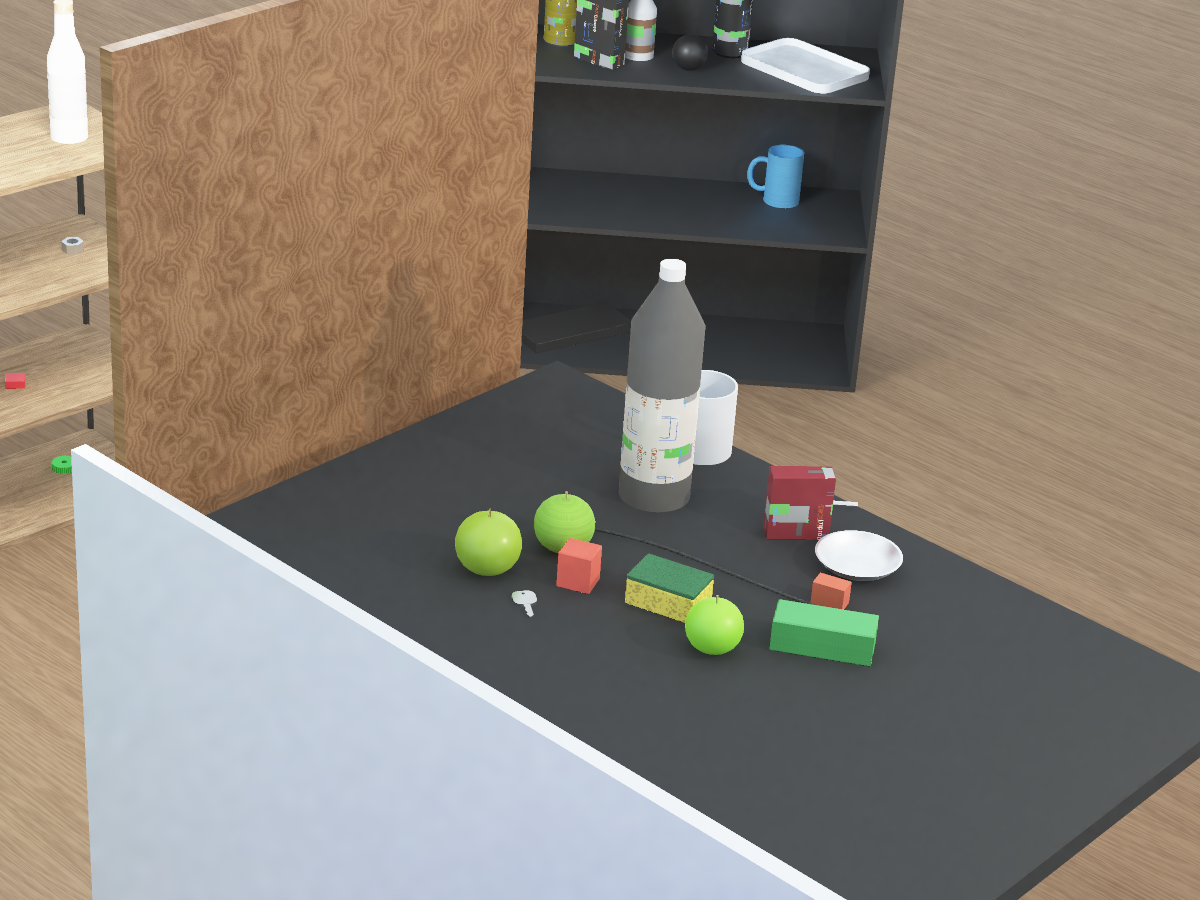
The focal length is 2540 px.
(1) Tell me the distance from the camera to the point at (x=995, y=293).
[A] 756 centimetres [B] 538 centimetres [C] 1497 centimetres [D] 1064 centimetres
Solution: B
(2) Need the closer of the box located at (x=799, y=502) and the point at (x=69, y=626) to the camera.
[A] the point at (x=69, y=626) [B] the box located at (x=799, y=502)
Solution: B
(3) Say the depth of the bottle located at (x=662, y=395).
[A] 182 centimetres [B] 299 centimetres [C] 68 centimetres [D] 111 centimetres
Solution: B
